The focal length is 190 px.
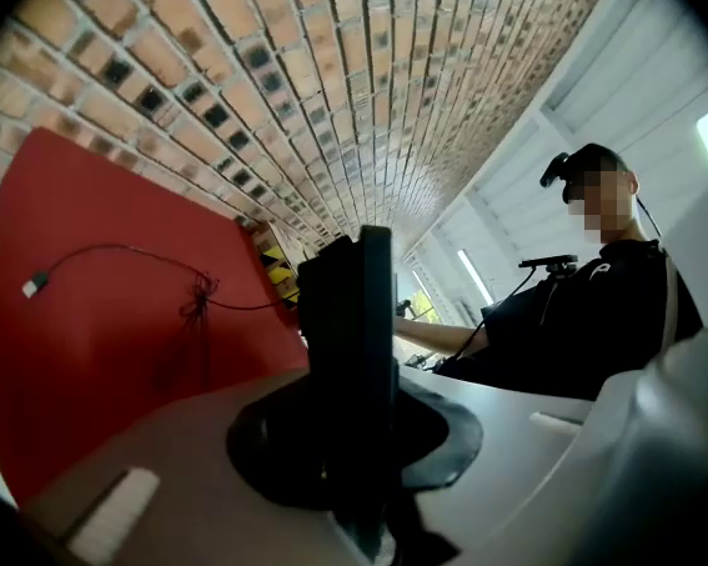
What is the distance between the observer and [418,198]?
135.9 cm

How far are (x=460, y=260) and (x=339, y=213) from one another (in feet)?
12.972

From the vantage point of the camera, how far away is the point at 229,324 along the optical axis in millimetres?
314

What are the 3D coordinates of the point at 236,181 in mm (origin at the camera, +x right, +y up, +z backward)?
(-307, 262, -405)

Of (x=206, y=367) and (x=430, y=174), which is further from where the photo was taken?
(x=430, y=174)

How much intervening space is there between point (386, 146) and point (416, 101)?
0.638 ft

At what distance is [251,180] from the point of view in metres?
0.432

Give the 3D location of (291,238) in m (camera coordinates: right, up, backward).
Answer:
(-0.285, 0.205, -0.819)

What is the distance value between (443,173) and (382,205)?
0.528 meters

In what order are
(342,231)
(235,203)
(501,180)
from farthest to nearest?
(501,180)
(342,231)
(235,203)

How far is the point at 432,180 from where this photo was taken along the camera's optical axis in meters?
1.157

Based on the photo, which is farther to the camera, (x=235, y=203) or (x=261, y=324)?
(x=235, y=203)

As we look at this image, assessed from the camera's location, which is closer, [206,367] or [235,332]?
[206,367]

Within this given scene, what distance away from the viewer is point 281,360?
15.69 inches

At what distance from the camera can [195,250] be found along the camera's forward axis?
315 mm

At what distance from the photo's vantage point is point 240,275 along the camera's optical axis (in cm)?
42.9

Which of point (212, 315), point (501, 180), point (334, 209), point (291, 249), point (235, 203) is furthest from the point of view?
point (501, 180)

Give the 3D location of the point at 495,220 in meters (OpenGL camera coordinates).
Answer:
(1.976, 0.852, -2.198)

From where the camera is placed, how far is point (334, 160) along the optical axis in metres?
0.540

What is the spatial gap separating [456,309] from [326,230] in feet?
18.236

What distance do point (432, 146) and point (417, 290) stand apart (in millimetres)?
5733

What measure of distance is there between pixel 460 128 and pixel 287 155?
0.831 metres

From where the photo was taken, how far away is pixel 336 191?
0.725 meters
